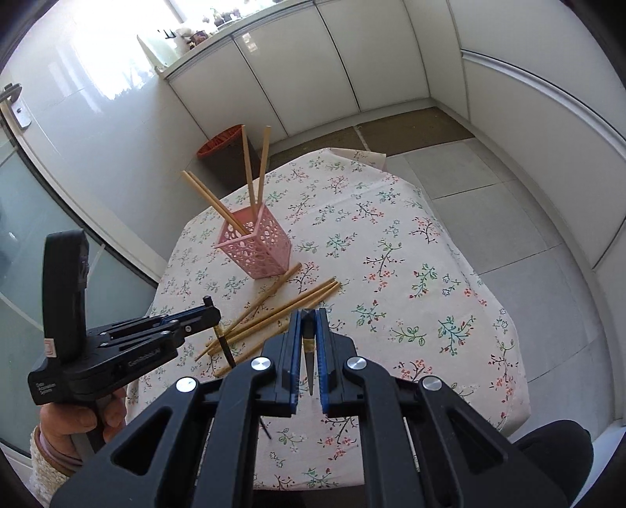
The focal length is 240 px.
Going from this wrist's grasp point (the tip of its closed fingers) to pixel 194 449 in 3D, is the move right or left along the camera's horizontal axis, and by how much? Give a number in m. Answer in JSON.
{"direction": "left", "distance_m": 0.034}

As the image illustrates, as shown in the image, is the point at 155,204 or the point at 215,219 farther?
the point at 155,204

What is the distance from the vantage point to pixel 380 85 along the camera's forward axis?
919 millimetres

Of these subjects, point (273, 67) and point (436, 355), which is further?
point (273, 67)

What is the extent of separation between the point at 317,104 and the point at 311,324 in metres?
1.198

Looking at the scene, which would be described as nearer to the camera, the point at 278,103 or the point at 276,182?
the point at 276,182

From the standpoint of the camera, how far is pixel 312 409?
24.5 cm

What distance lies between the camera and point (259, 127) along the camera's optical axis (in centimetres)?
110.1

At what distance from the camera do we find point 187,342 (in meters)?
0.380

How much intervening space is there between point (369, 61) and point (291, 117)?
491mm

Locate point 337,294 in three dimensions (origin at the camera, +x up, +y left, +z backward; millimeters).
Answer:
(-50, -39, -326)

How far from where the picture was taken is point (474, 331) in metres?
0.219

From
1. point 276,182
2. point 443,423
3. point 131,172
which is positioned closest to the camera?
point 443,423

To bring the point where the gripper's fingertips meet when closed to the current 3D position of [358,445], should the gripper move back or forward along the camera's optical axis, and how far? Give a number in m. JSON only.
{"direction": "forward", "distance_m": 0.071}

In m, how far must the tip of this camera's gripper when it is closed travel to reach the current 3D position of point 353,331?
0.175

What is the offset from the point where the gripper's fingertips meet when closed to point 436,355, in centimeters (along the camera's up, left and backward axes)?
(-7.2, -14.2, -9.7)

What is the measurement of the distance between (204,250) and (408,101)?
119.7 centimetres

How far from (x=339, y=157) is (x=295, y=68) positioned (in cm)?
74.9

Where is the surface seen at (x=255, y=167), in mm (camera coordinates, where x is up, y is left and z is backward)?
(430, 251, -1066)

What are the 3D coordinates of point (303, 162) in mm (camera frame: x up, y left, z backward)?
(227, 14, -546)

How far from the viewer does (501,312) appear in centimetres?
23.3

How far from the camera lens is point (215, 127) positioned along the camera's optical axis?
1.072 m

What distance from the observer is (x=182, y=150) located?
0.906 m

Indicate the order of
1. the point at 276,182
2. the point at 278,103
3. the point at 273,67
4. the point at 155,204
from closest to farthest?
the point at 276,182 → the point at 155,204 → the point at 273,67 → the point at 278,103

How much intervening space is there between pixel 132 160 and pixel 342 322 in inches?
33.58

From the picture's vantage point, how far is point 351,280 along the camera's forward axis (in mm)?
330

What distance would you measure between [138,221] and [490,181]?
1177 millimetres
